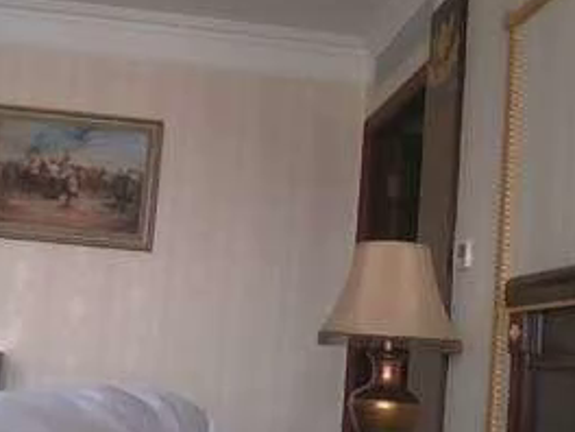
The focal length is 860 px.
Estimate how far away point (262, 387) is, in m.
3.666
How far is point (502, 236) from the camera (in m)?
2.270
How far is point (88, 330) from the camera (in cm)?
363.8
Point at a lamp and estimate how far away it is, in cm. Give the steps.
Position in the image: (393, 304)
Edges: (362, 242), (413, 427)
Size in the image = √((413 − 362)² + (427 − 242)²) = 192 px
Real size ≈ 55.0 cm
Distance = focal length × real size ÷ size in the image = 860 × 55.0 ÷ 192 = 246.4 cm
